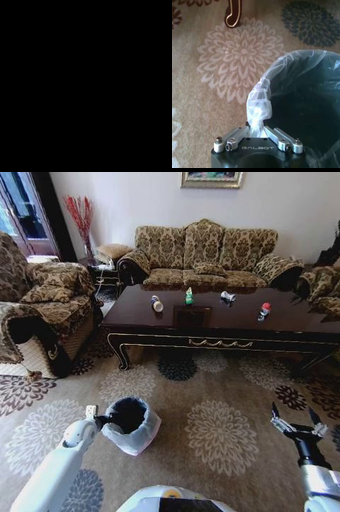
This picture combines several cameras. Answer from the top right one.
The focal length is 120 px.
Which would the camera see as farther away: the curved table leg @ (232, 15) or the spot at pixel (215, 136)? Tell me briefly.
I'd go with the curved table leg @ (232, 15).
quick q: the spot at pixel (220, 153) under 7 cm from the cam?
No
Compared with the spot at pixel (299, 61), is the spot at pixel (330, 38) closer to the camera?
No
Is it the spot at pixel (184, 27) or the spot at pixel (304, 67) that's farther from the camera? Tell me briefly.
The spot at pixel (184, 27) is the farther one.
